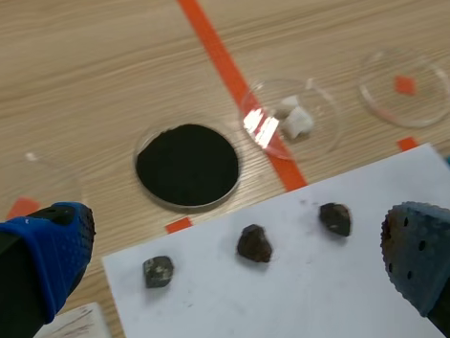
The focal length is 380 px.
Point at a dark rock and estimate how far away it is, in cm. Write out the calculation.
Location: (255, 249)
Edges: (250, 260), (263, 228)
Apparent span = sqrt((263 - 250)^2 + (260 - 228)^2) = 35 px
Physical span ≈ 2.5 cm
Depth = focal length * physical span / apparent span = 380 * 2.5 / 35 = 27.1 cm
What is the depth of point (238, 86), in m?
0.348
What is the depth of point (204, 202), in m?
0.293
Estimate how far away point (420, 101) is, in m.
0.354
